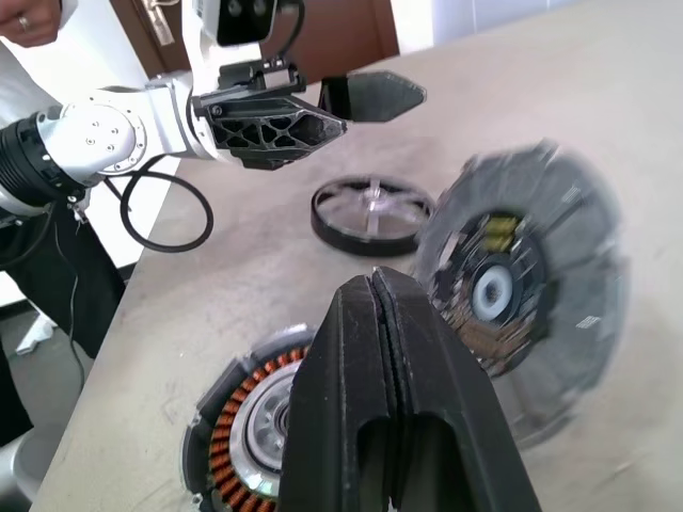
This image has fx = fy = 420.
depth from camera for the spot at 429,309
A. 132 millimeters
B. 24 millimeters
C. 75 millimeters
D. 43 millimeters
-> C
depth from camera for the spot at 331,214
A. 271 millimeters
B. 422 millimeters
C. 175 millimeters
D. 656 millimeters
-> A
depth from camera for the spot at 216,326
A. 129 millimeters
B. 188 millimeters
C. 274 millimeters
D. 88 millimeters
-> C
